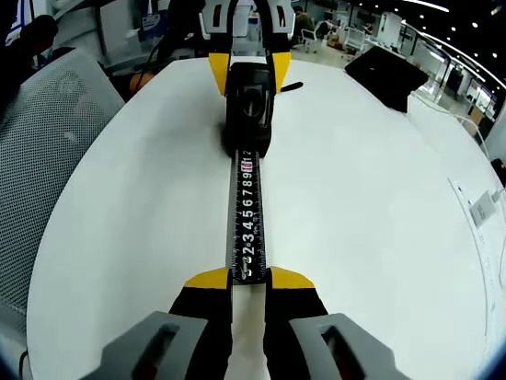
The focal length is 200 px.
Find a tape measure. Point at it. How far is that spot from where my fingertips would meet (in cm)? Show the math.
Where the fingertips would meet: pixel (255, 261), depth: about 12.5 cm
Tape measure: pixel (248, 244), depth: about 13.1 cm
Ahead = object depth - fingertip depth = 13.1 - 12.5 = 0.6 cm
Right of the fingertips: about -0.5 cm
Down from the fingertips: about -1.1 cm
Distance = sqrt(ahead^2 + right^2 + down^2) = sqrt(0.6^2 + (-0.5)^2 + (-1.1)^2) = 1.3 cm
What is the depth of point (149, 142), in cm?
22.3
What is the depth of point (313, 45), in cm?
367.5
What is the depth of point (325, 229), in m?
0.16
